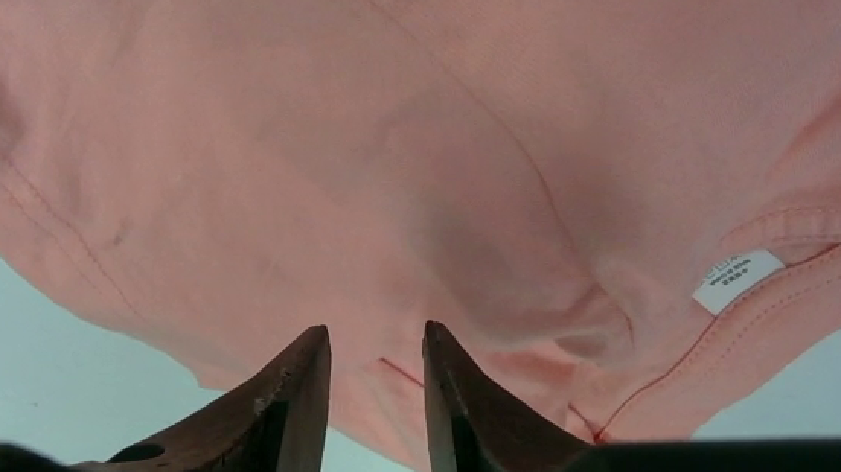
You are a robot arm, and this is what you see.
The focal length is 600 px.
* **the small label real-world length (centimetres):** 2.3
* **the small label distance from viewpoint (centimetres):** 17.0
